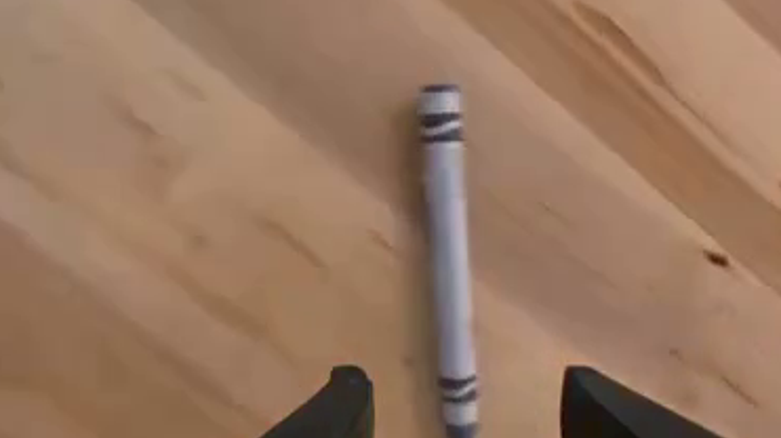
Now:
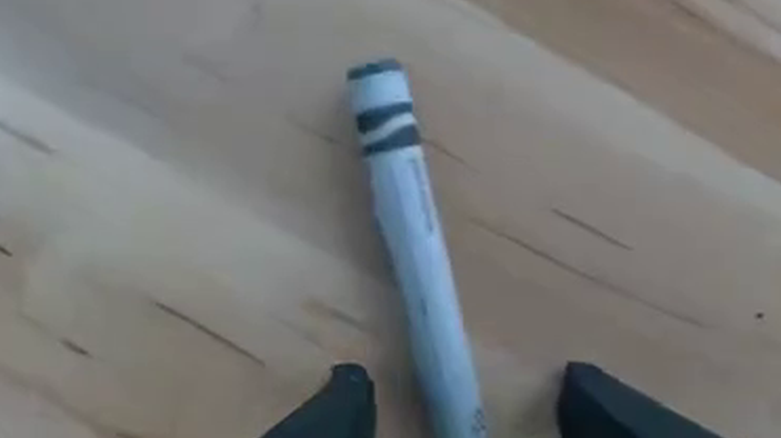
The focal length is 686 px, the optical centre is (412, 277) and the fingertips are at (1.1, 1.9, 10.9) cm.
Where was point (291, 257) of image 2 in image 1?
[358, 200]
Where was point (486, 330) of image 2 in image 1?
[479, 270]
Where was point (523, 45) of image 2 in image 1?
[534, 89]
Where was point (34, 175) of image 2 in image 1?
[189, 113]
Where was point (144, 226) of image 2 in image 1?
[262, 162]
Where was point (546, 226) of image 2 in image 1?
[527, 207]
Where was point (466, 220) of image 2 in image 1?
[479, 192]
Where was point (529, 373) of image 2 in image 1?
[502, 303]
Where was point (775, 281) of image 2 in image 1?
[663, 265]
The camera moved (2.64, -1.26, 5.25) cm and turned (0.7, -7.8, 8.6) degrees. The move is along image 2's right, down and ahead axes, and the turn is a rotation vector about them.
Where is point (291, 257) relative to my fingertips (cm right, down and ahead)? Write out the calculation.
Match in image 1: (358, 200)
Lens distortion: small
With the camera's turn undone = (358, 200) rotated by (-0.7, 7.8, -8.6) degrees = (441, 211)
Parallax in x = 441 - 291 = 150 px
Pixels from centre = 441 - 412 = 29 px
Depth = (focal length * move right - pixels from centre * move ahead) / parallax = (686 * 2.64 - 29 * 5.25) / 150 = (1811.04 - 152.25) / 150 = 1658.79 / 150 = 11.1 cm
Right of the camera = (x - centre x) * depth / focal length = (291 - 412) * 11.1 / 686 = -2.0 cm
Down from the camera = (y - centre y) * depth / focal length = (257 - 277) * 11.1 / 686 = -0.3 cm
Offset = (right, down, depth) - fingertips = (-2.0, -0.3, 11.1) - (1.1, 1.9, 10.9) = (-3.1, -2.2, 0.2) cm
Between the fingers? no
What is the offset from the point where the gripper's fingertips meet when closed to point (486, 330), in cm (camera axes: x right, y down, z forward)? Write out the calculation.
Match in image 1: (479, 270)
Lens distortion: small
With the camera's turn undone = (479, 270) rotated by (-0.7, 7.8, -8.6) degrees = (574, 261)
Parallax in x = 574 - 486 = 88 px
Pixels from centre = 574 - 412 = 162 px
Depth = (focal length * move right - pixels from centre * move ahead) / parallax = (686 * 2.64 - 162 * 5.25) / 88 = (1811.04 - 850.5) / 88 = 960.54 / 88 = 10.9 cm
Right of the camera = (x - centre x) * depth / focal length = (486 - 412) * 10.9 / 686 = 1.2 cm
Down from the camera = (y - centre y) * depth / focal length = (330 - 277) * 10.9 / 686 = 0.8 cm
Offset = (right, down, depth) - fingertips = (1.2, 0.8, 10.9) - (1.1, 1.9, 10.9) = (0.1, -1.1, 0.0) cm
Between the fingers? yes
